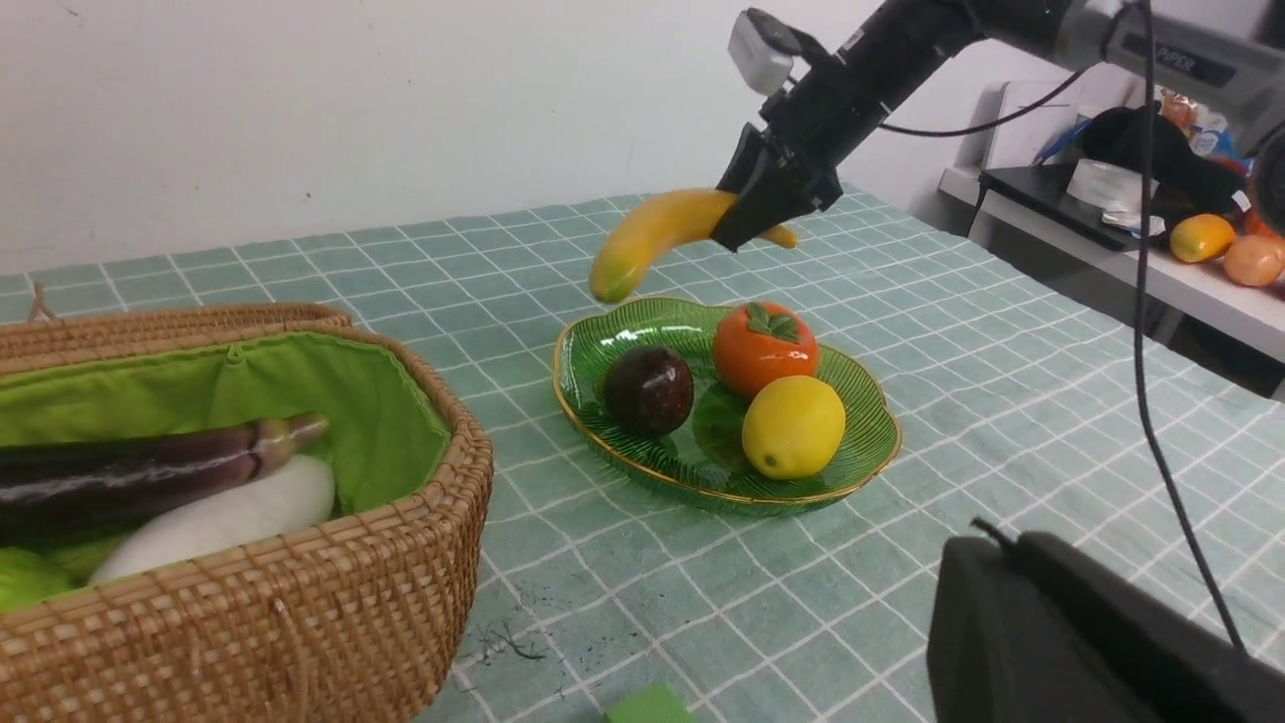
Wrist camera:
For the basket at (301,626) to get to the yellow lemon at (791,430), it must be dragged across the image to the right.
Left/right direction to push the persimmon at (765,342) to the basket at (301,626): left.
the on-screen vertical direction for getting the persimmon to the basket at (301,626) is down
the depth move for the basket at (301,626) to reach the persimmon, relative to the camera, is farther
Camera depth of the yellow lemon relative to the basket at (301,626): farther.
